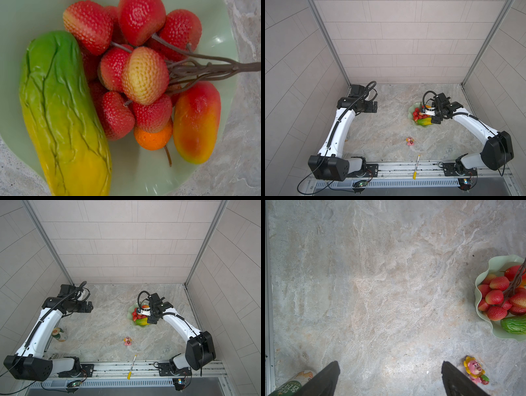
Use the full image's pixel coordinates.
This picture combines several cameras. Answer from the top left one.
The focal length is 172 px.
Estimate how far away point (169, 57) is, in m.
0.146
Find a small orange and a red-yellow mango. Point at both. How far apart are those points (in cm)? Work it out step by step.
Small orange: at (152, 138), depth ≈ 17.0 cm
Red-yellow mango: at (197, 122), depth ≈ 15.9 cm
Difference across the image ≈ 4.3 cm
Depth difference = 17.0 − 15.9 = 1.1 cm
Total distance = √(difference across the image² + depth difference²) = √(4.3² + 1.1²) = 4.4 cm
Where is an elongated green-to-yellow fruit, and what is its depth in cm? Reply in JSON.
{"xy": [63, 119], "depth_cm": 10.4}
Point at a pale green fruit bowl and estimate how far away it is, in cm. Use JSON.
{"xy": [13, 8], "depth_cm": 11.4}
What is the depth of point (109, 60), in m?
0.134
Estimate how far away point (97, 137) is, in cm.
11.5
